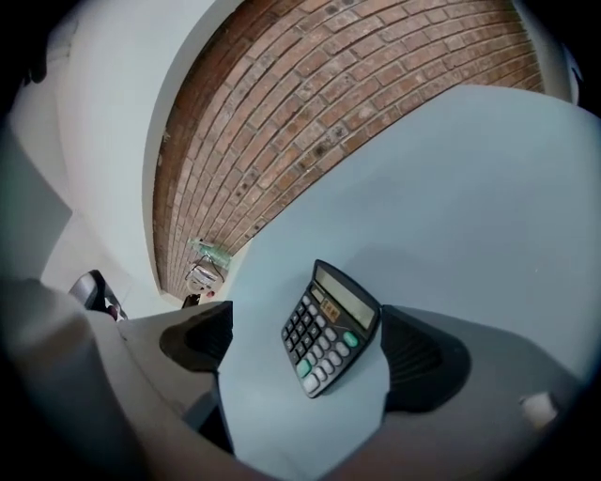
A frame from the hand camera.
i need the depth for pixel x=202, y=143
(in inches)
approximately 17.4 inches
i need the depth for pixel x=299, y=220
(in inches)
approximately 18.1 inches
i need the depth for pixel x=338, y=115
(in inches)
approximately 14.4 inches
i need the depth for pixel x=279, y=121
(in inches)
approximately 15.6 inches
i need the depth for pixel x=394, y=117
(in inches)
approximately 13.3 inches
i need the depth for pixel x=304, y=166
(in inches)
approximately 19.6 inches
